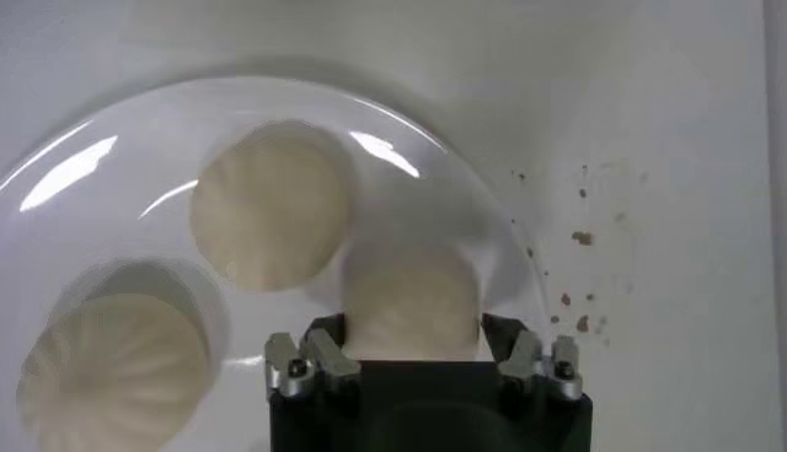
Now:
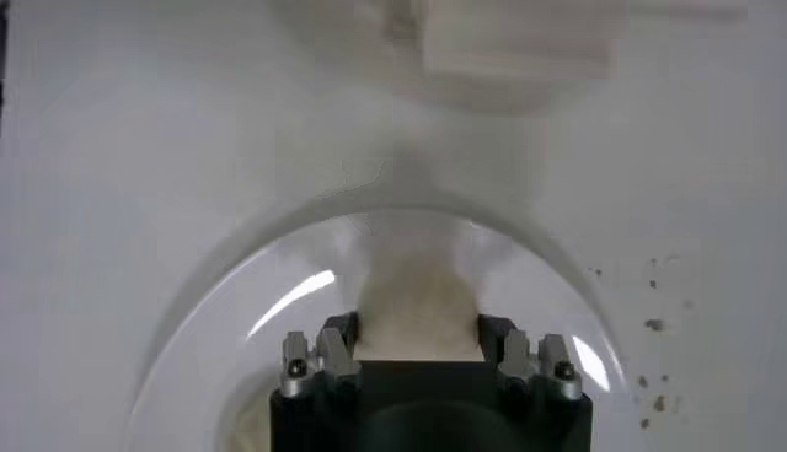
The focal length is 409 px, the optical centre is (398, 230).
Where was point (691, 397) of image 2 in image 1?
[618, 318]
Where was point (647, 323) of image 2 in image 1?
[574, 235]
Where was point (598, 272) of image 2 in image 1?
[521, 176]
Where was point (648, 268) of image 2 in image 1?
[578, 176]
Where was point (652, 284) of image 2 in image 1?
[582, 193]
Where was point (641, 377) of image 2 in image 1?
[564, 295]
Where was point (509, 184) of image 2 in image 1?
[423, 72]
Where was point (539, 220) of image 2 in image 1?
[456, 115]
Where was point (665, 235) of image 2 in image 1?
[600, 140]
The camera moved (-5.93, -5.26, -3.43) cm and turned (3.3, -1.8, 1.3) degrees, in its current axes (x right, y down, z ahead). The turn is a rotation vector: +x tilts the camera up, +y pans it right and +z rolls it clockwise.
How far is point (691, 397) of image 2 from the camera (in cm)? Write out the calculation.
Same point in image 1: (618, 318)
Lens distortion: small
Without the rotation = (618, 318) rotated by (-3.3, 1.8, -1.3) degrees = (640, 339)
Disparity in y = 339 - 397 = -58 px
Pixels from centre = 339 - 230 = 109 px
Depth = (focal length * move down - pixels from centre * move ahead) / disparity = (409 * (-5.26) - 109 * (-3.43)) / (-58) = (-2151.34 - (-373.87)) / (-58) = -1777.47 / (-58) = 30.6 cm
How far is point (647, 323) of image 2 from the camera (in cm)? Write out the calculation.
Same point in image 1: (574, 235)
Lens distortion: small
Without the rotation = (574, 235) rotated by (-3.3, 1.8, -1.3) degrees = (590, 255)
Disparity in y = 255 - 323 = -68 px
Pixels from centre = 255 - 230 = 25 px
Depth = (focal length * move down - pixels from centre * move ahead) / disparity = (409 * (-5.26) - 25 * (-3.43)) / (-68) = (-2151.34 - (-85.75)) / (-68) = -2065.59 / (-68) = 30.4 cm
